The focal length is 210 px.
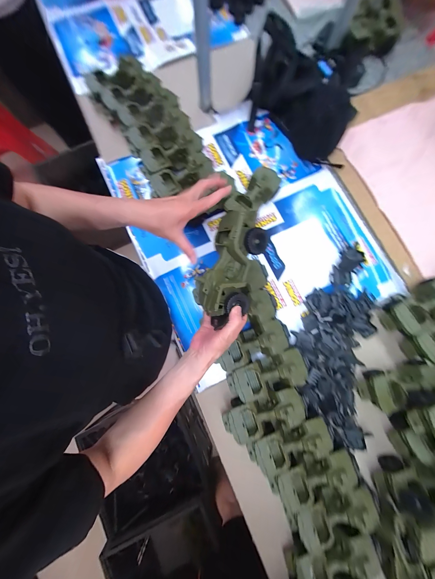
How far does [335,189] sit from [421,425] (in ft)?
2.057

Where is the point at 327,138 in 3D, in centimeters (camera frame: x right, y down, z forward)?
(34.5, -47.4, 65.7)

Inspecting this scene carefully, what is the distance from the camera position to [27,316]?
17.1cm

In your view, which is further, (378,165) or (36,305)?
(378,165)

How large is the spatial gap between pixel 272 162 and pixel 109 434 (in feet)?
2.519

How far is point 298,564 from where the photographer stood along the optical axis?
42.5cm

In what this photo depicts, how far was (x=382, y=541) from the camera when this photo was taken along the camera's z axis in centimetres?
43.3

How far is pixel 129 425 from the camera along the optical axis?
314 millimetres

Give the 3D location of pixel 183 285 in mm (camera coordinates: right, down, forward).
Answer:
(-96, -10, 586)

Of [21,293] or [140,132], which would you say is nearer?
[21,293]

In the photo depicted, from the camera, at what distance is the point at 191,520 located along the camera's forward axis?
0.970m

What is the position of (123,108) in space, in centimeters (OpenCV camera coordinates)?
(-26.1, -50.6, 58.4)

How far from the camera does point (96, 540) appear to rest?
1198 millimetres

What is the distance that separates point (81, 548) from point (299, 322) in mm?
1760

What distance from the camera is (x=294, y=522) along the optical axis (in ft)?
1.510

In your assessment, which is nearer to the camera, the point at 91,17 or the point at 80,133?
the point at 91,17

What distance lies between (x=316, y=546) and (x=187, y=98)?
1190 mm

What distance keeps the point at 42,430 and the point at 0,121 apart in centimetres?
145.0

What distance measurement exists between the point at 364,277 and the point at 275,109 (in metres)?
0.567

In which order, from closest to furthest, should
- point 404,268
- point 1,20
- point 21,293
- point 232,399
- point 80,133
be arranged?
point 21,293 → point 232,399 → point 404,268 → point 1,20 → point 80,133

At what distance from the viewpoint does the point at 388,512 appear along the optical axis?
452mm

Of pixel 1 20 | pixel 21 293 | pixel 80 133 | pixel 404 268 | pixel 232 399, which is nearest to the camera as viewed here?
pixel 21 293

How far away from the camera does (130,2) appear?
28.06 inches
